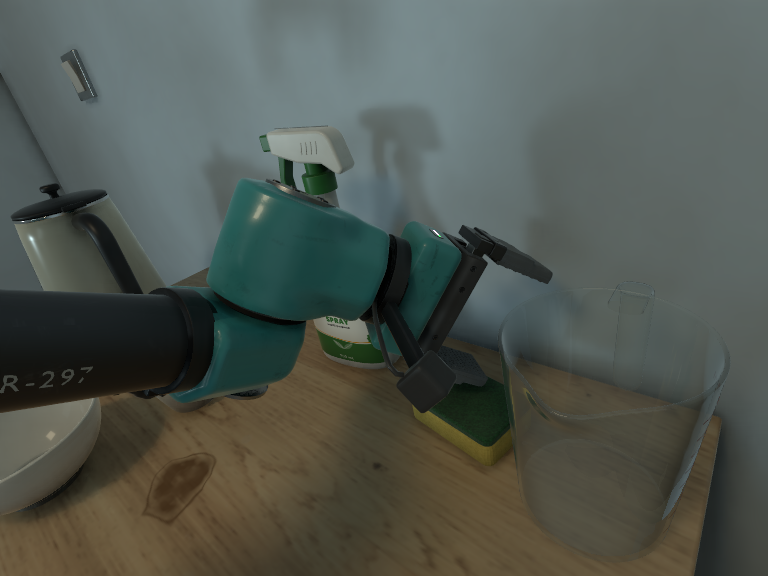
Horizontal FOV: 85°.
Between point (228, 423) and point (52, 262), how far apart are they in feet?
1.150

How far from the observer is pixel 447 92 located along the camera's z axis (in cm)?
37.9

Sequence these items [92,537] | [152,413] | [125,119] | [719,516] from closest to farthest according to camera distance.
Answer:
1. [92,537]
2. [719,516]
3. [152,413]
4. [125,119]

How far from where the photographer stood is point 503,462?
1.162ft

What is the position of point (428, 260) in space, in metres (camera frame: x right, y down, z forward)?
(0.031, -0.019, 0.294)

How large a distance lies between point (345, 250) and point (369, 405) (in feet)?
0.734

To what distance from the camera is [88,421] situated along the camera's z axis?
40.0cm

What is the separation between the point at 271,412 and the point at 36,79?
3.723 ft

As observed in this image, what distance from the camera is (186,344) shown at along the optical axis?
9.22 inches

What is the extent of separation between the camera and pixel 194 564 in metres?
0.323

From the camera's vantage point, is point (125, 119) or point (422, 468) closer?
point (422, 468)

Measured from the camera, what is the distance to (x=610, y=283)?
366mm

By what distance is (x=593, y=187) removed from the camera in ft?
1.109

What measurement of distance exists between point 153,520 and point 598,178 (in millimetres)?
468

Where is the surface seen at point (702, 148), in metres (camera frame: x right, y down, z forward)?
(0.214, -0.094, 0.283)

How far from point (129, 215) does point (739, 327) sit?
1.202m

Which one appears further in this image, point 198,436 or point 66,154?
point 66,154

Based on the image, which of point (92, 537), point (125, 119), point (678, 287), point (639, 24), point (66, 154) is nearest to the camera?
point (639, 24)

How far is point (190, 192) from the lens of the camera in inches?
31.23

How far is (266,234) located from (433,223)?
0.800ft

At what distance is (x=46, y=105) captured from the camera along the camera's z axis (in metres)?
1.078

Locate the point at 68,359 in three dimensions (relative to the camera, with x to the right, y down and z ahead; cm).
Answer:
(-13.9, 3.1, 18.5)

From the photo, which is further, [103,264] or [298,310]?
[103,264]
